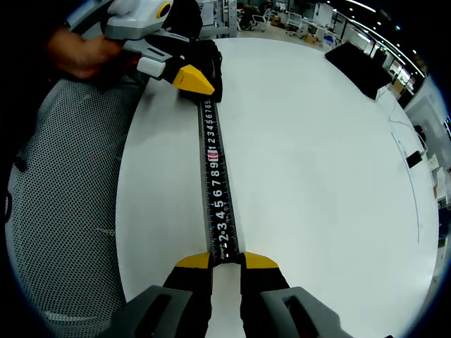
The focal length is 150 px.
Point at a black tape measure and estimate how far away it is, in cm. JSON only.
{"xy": [220, 216], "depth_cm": 11.7}
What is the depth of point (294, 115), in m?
0.184
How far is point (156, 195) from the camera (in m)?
0.149
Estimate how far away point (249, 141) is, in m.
0.169
